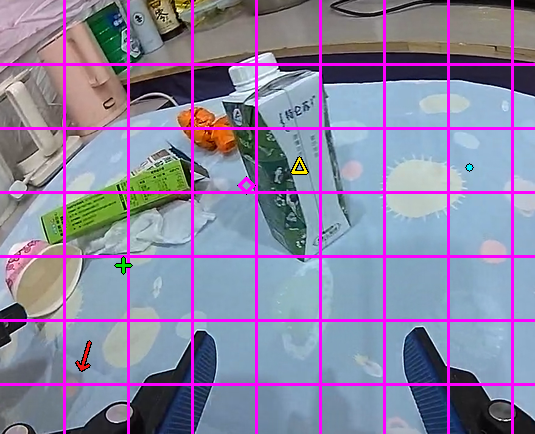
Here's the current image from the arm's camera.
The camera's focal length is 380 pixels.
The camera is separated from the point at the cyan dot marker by 26.8 centimetres.
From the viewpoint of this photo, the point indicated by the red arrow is 25.2 centimetres away.
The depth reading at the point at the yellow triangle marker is 21.3 centimetres.
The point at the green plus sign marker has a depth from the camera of 32.5 centimetres.
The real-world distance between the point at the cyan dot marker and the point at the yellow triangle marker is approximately 15.2 centimetres.
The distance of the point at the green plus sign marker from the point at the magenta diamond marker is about 13.4 centimetres.
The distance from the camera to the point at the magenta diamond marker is 34.3 centimetres.
